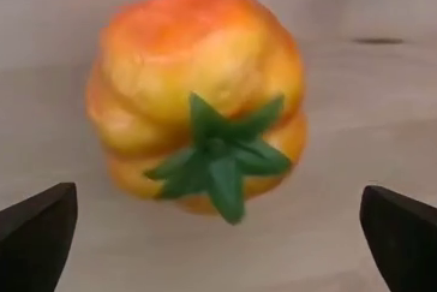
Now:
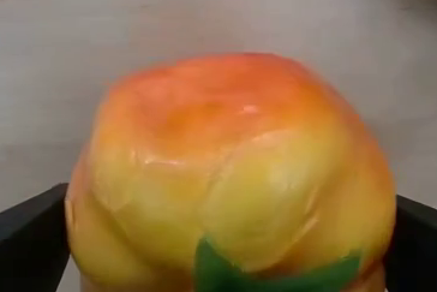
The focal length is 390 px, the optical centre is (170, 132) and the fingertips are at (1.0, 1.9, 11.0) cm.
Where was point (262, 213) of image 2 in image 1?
[224, 78]
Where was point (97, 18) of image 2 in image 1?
out of view
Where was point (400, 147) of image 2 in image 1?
[305, 61]
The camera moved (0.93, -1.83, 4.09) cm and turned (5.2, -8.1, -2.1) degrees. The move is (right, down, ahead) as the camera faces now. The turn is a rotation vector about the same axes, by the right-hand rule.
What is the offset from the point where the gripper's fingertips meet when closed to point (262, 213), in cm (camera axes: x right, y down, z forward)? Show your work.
Match in image 1: (224, 78)
Lens distortion: small
Corrected for the turn = (224, 78) rotated by (-5.2, 8.1, 2.1) degrees = (282, 116)
Parallax in y = 116 - 213 = -97 px
Pixels from centre = 116 - 132 = -16 px
Depth = (focal length · move down - pixels from centre · move ahead) / parallax = (390 · (-1.83) - (-16) · 4.09) / (-97) = (-713.7 - (-65.44)) / (-97) = -648.26 / (-97) = 6.7 cm
Right of the camera = (x - centre x) · depth / focal length = (262 - 170) · 6.7 / 390 = 1.6 cm
Down from the camera = (y - centre y) · depth / focal length = (213 - 132) · 6.7 / 390 = 1.4 cm
From the fingertips = (right, down, depth) - fingertips = (1.6, 1.4, 6.7) - (1.0, 1.9, 11.0) = (0.6, -0.5, -4.3) cm
Would closing now pinch that exact spot? no
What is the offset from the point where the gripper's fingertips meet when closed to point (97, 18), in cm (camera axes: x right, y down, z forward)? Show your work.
Match in image 1: out of view, so can't triangulate
Depth by eye ≈ 12.2 cm
Right of the camera = (x - centre x) · depth / focal length = (97 - 170) · 12.2 / 390 = -2.3 cm
Down from the camera = (y - centre y) · depth / focal length = (18 - 132) · 12.2 / 390 = -3.6 cm
From the fingertips = (right, down, depth) - fingertips = (-2.3, -3.6, 12.2) - (1.0, 1.9, 11.0) = (-3.3, -5.5, 1.2) cm
Would closing now pinch that exact spot? no
